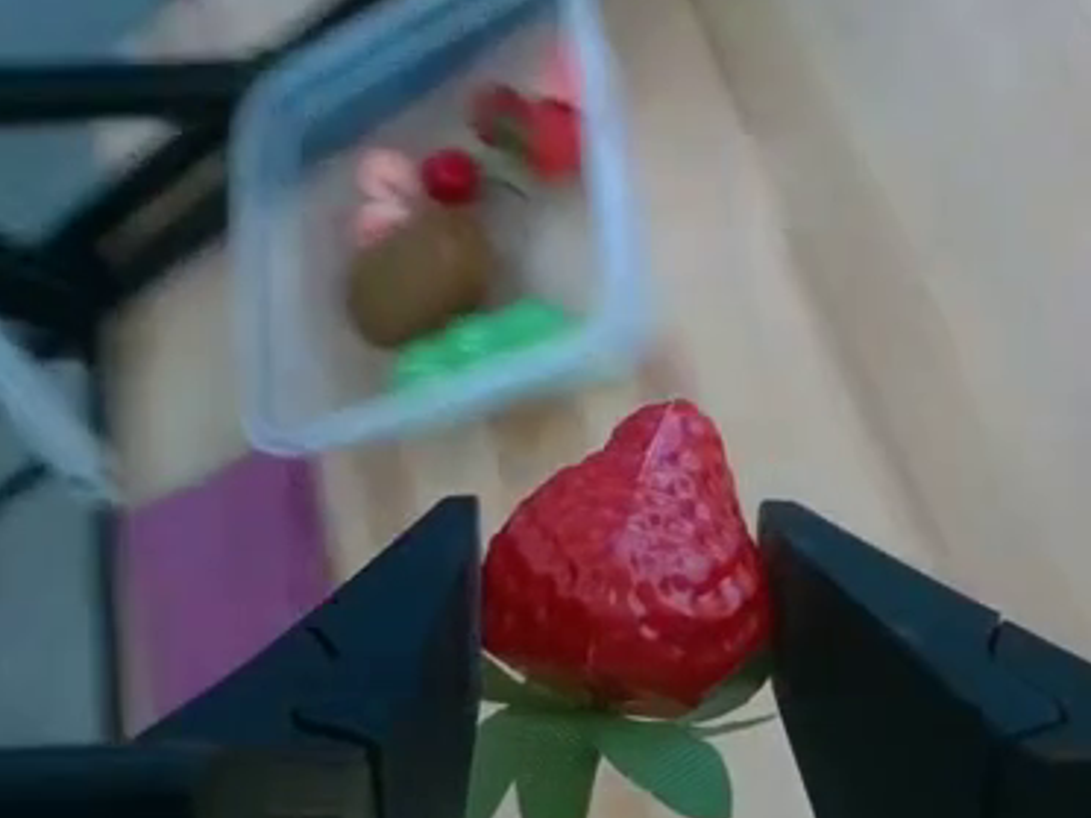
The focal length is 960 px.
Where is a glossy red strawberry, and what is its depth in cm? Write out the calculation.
Location: (626, 620)
Opposite edges: (523, 670), (738, 498)
Apparent size = √((738 − 523)² + (670 − 498)²) = 275 px
Actual size ≈ 2.8 cm
Depth = focal length × actual size / apparent size = 960 × 2.8 / 275 = 9.8 cm
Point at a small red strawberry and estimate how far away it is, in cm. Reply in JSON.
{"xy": [450, 171], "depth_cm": 40.7}
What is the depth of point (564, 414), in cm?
36.5
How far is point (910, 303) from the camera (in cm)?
30.5
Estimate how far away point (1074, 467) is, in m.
0.27
